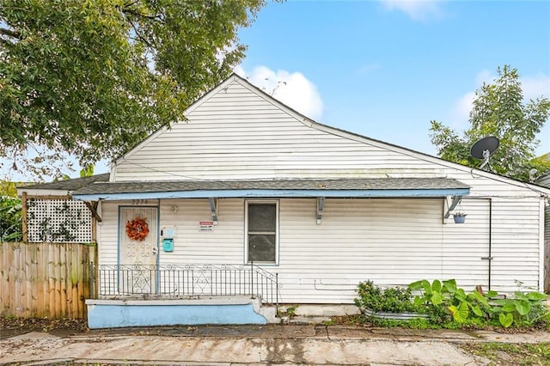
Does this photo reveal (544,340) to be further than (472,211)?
No

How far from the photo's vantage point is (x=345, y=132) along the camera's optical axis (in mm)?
7129

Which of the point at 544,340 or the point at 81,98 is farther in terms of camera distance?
the point at 81,98

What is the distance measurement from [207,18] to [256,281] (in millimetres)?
7808

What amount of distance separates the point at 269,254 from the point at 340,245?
158 cm

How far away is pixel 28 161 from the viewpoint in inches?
390

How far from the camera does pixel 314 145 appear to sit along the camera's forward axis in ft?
23.6

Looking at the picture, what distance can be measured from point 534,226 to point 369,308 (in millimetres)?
3882

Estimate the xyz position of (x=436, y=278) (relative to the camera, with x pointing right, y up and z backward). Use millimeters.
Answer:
(3474, -2055, -6781)

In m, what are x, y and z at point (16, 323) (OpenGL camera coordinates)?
(-5.46, -2.97, -6.68)

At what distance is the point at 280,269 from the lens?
693cm

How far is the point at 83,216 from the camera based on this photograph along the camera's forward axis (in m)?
7.21

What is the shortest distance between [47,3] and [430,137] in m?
14.9

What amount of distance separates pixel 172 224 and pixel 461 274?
251 inches

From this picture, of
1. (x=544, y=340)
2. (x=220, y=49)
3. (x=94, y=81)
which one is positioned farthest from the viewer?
(x=220, y=49)

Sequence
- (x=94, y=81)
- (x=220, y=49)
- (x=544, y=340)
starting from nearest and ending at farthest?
(x=544, y=340) → (x=94, y=81) → (x=220, y=49)

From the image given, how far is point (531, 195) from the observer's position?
261 inches

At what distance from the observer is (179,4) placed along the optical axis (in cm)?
875

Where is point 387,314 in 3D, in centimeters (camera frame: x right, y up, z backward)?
(219, -258, -619)

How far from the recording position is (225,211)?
7.08 metres

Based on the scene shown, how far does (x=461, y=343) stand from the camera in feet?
17.3

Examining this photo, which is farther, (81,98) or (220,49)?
(220,49)

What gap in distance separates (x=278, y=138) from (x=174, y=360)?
4717mm
